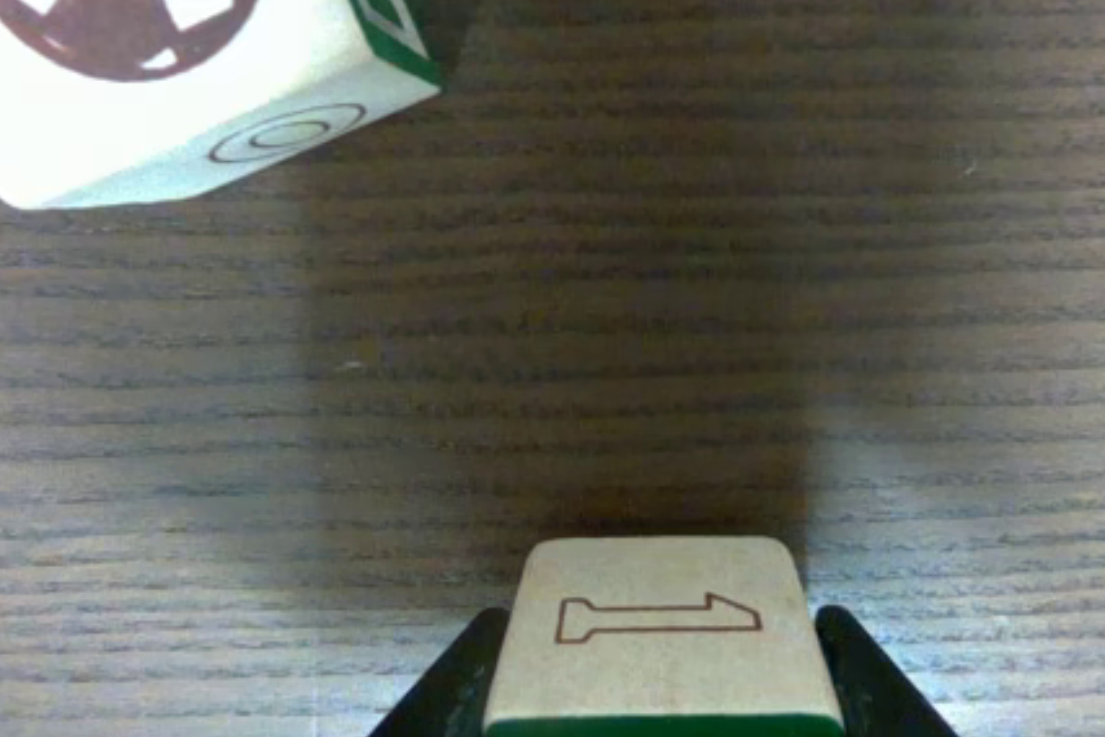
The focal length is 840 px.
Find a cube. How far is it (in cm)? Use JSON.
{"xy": [661, 699], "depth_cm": 6.9}
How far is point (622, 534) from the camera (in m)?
0.102
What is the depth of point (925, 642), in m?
0.108
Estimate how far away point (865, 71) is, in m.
0.092
